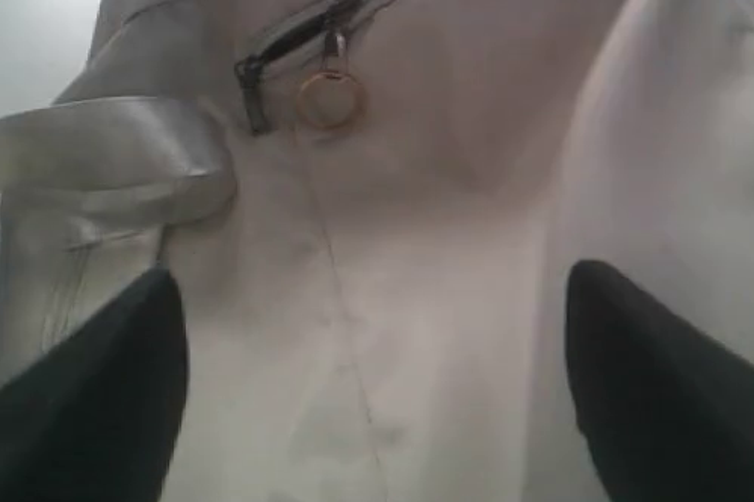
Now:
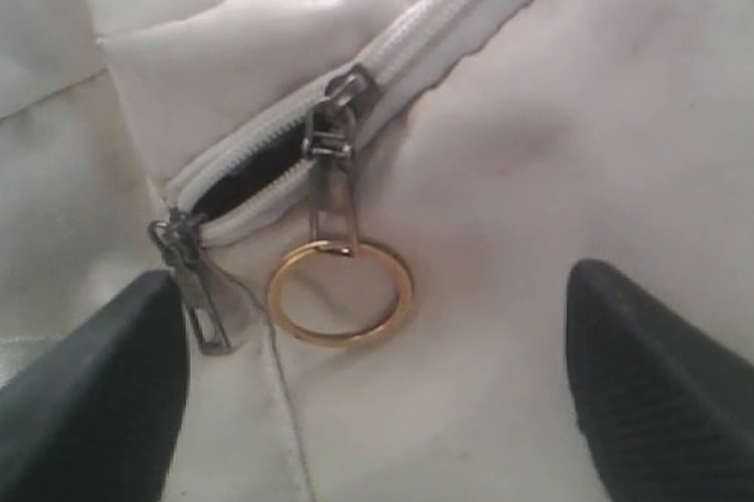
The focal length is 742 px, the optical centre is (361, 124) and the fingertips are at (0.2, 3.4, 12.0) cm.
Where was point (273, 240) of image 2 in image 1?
[300, 74]
